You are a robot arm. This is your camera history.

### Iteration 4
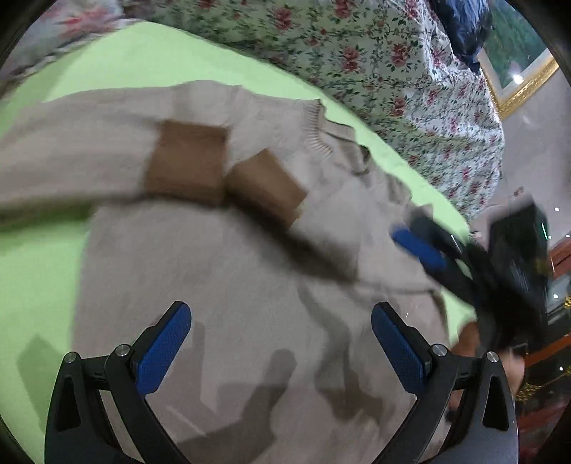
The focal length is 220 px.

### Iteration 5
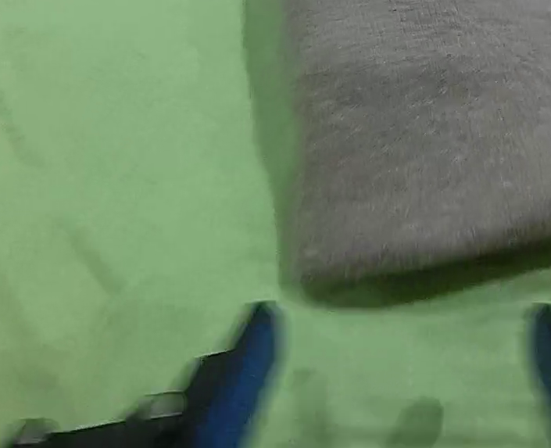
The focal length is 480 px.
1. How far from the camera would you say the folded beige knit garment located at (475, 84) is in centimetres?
14.6 cm
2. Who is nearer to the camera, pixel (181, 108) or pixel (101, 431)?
pixel (101, 431)
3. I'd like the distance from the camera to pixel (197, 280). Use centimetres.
15.6 cm
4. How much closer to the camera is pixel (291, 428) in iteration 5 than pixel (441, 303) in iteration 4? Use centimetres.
16.6 cm
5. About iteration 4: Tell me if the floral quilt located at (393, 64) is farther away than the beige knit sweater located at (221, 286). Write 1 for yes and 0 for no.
1
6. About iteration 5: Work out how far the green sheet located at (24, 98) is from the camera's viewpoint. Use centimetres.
17.3 cm
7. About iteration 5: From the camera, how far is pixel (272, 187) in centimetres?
17.3 cm
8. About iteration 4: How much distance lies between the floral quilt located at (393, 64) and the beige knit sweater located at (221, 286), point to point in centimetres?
45.7 cm
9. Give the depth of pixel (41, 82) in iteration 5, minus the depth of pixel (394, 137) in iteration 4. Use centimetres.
-26.4 cm
